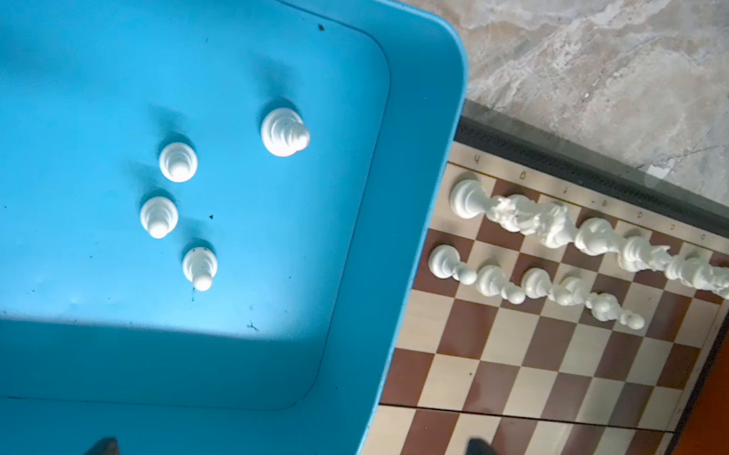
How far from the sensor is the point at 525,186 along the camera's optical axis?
0.783 ft

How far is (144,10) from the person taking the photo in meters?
0.151

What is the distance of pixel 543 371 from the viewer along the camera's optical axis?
282mm

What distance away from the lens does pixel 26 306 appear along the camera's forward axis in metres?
0.159

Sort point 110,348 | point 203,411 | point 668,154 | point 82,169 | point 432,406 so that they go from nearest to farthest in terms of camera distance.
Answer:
point 82,169 → point 110,348 → point 203,411 → point 432,406 → point 668,154

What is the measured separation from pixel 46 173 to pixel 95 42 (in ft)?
0.172

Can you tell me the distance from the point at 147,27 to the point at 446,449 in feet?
0.855

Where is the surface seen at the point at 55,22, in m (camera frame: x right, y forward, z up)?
(-0.115, 0.139, 0.072)

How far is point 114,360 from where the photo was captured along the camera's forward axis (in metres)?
0.181

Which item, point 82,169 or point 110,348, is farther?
point 110,348

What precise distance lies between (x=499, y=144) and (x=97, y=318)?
20.6 cm

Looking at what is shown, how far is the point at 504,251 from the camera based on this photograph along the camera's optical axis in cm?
24.4

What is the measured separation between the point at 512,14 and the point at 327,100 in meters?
0.106

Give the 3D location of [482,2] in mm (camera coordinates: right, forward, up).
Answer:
(55, 217, 103)

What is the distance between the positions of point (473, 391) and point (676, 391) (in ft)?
0.582

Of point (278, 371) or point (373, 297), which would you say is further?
point (278, 371)

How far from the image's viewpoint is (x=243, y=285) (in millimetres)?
198

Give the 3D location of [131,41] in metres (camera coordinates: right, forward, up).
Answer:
(-0.092, 0.152, 0.068)

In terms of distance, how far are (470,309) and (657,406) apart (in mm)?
190

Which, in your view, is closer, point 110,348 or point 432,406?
point 110,348

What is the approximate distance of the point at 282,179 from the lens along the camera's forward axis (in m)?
0.193

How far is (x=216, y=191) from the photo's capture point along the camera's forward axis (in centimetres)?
18.1

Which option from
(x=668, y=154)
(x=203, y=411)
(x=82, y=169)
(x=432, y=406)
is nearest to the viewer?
(x=82, y=169)
